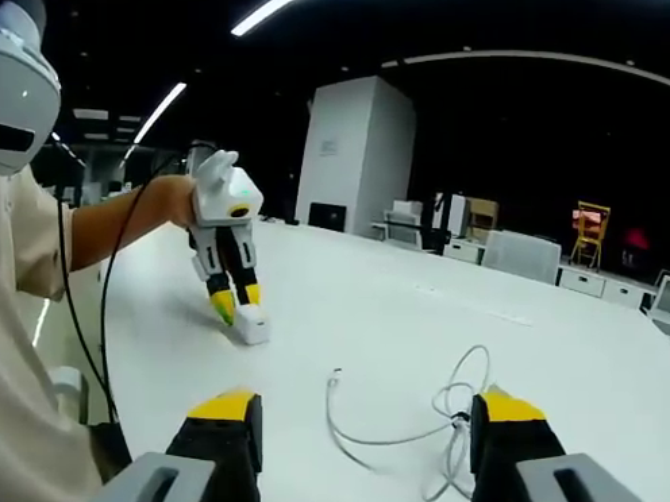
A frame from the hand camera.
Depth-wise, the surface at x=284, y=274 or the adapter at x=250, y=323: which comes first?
The adapter at x=250, y=323
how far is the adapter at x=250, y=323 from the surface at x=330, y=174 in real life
124.0 in
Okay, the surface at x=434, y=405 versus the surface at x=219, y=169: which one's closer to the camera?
The surface at x=434, y=405
